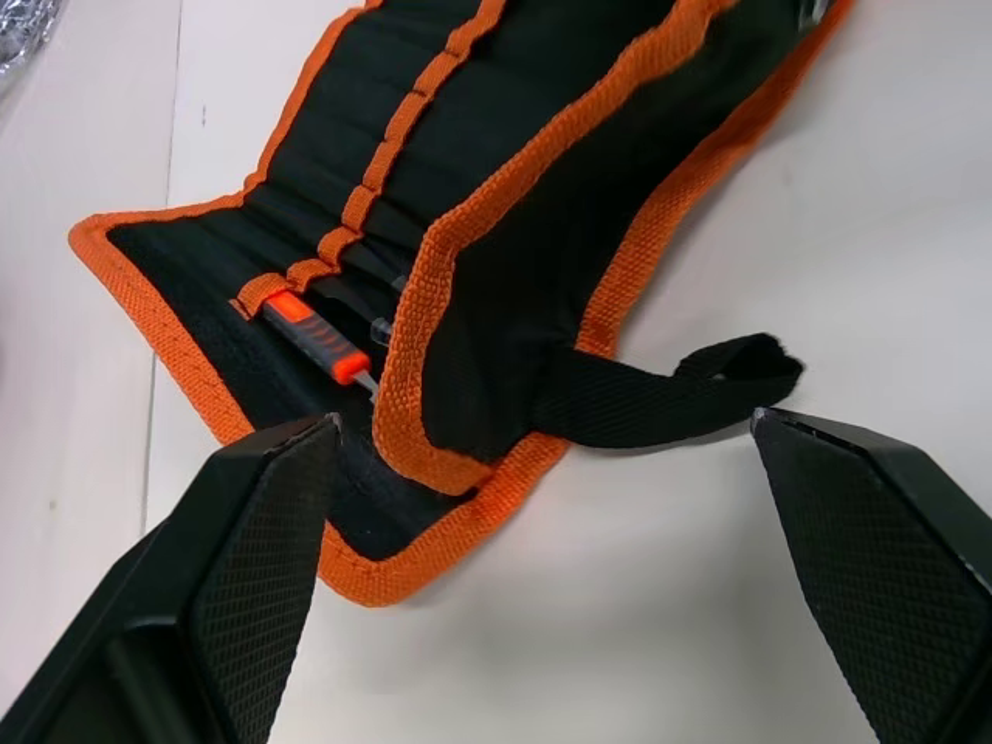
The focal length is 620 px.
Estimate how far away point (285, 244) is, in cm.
19.7
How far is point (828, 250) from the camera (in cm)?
12.2
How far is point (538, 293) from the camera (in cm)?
13.6
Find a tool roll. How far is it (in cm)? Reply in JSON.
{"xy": [445, 233], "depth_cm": 11.2}
